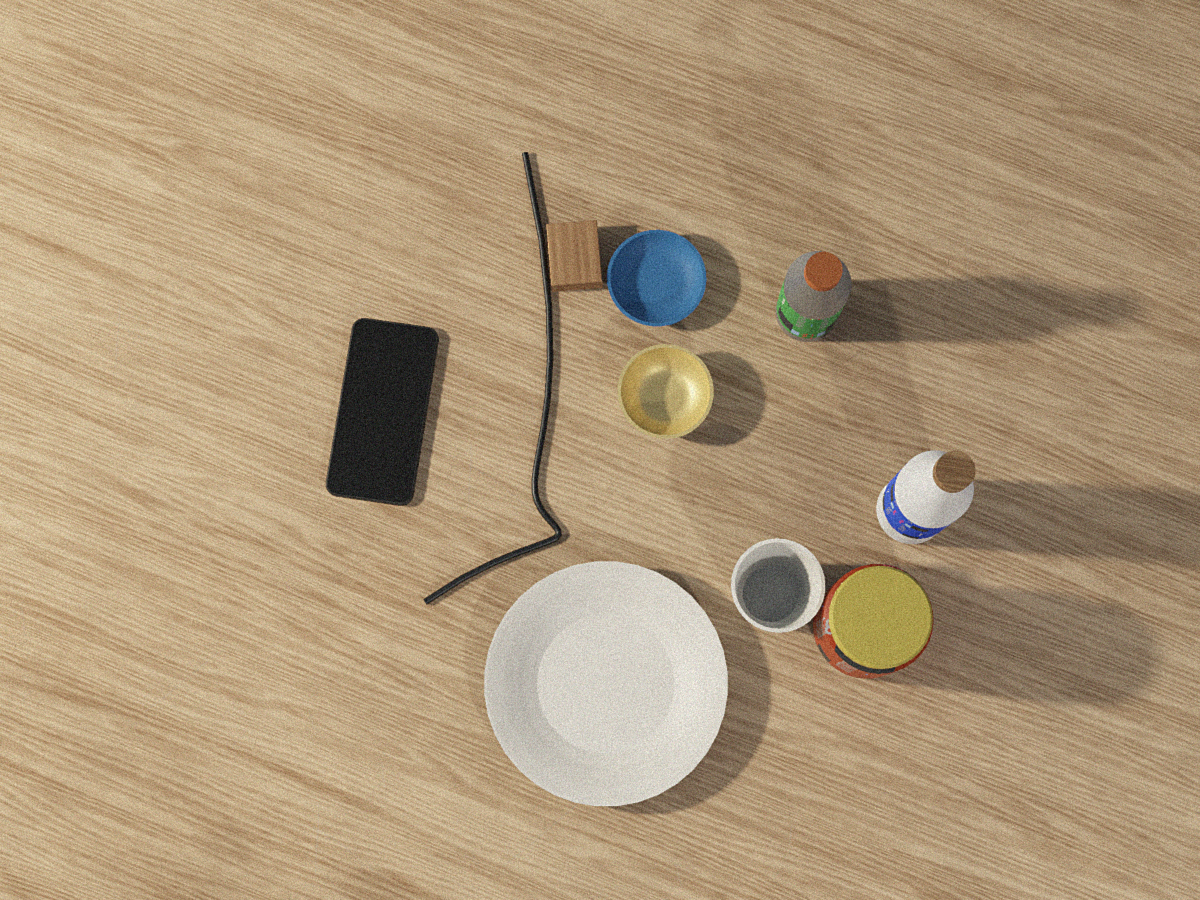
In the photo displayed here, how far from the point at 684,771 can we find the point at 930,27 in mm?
699

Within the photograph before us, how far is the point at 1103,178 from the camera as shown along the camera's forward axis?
178.5 cm

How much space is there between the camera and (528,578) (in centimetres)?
173.3

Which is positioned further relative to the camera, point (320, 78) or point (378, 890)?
point (320, 78)

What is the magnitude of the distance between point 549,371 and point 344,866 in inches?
18.00

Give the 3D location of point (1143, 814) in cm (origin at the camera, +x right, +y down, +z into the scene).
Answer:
(45.9, 30.8, 169.7)

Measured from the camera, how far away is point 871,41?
1.807 meters

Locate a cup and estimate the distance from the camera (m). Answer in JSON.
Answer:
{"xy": [778, 585], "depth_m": 1.726}

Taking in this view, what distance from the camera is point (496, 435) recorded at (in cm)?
175.3

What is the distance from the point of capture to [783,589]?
172.6 centimetres

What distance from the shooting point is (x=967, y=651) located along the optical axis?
67.72 inches

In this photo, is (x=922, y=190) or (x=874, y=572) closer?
(x=874, y=572)

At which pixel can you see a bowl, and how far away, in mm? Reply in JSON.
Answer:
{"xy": [656, 278], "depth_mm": 1770}

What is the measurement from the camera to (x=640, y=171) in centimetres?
178.9

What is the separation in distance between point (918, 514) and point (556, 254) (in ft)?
1.309

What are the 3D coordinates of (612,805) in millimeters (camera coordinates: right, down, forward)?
(10, 297, 1679)

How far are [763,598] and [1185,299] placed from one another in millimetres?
458

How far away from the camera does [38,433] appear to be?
175.6 cm
